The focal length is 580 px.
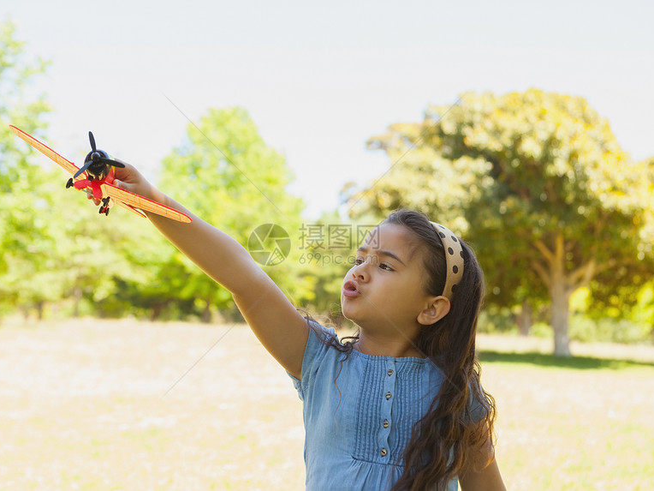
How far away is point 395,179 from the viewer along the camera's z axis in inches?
520

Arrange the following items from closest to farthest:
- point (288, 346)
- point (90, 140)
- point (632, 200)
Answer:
1. point (90, 140)
2. point (288, 346)
3. point (632, 200)

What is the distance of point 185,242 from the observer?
1.12 meters

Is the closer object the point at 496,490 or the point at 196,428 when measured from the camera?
the point at 496,490

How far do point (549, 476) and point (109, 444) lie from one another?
3494mm

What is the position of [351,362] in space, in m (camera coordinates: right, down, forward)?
(0.06, 0.29, 1.41)

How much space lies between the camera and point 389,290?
139cm

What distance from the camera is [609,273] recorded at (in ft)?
53.9

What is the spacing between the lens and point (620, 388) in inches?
367

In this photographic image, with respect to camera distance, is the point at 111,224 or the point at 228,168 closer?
the point at 228,168

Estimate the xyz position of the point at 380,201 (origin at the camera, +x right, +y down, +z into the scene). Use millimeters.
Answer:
(1253, -1025, 13625)

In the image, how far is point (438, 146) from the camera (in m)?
14.1

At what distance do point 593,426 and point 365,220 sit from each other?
6.94m

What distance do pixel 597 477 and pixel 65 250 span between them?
47.4ft

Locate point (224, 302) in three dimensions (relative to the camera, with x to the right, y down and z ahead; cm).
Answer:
(-399, 220, 2251)

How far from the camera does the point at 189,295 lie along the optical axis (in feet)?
71.8

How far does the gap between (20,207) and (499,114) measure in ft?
36.5

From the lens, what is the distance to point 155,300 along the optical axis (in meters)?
27.4

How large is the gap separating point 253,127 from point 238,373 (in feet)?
18.7

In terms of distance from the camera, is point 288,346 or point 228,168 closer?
point 288,346

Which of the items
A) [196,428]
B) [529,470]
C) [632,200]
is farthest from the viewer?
[632,200]

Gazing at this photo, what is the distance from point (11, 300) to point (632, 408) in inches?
1062

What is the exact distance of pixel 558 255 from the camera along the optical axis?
14.5m
